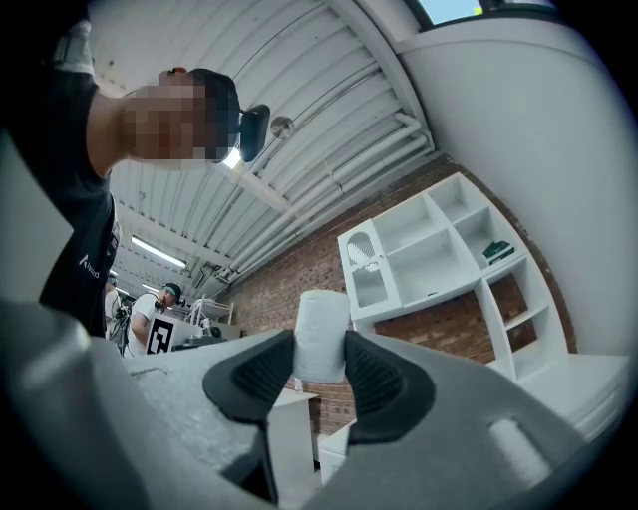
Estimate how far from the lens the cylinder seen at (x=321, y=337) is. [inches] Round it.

4

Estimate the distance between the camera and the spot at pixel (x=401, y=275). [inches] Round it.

40

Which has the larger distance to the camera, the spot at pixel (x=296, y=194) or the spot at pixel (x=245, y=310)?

spot at pixel (x=245, y=310)

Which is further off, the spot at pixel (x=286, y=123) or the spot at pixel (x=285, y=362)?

spot at pixel (x=286, y=123)

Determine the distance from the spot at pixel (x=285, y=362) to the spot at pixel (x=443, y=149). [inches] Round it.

85

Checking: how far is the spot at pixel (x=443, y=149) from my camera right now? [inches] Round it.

47

